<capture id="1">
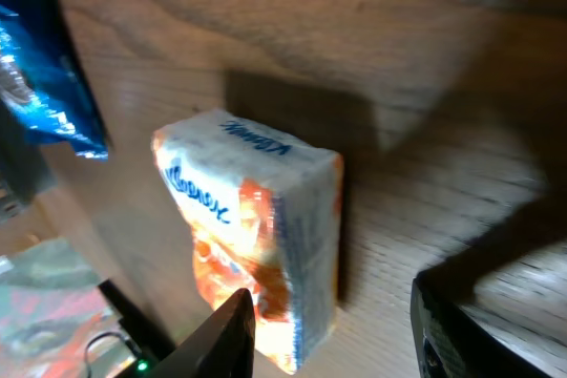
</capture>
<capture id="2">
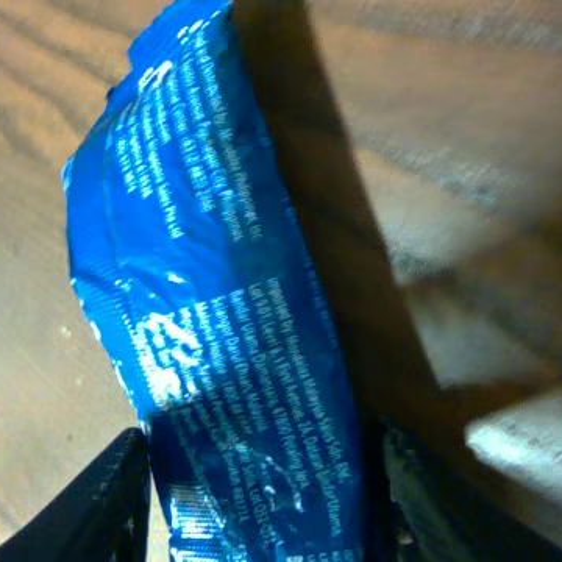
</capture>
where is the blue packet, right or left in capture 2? Left.
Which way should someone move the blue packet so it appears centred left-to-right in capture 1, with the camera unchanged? Right.
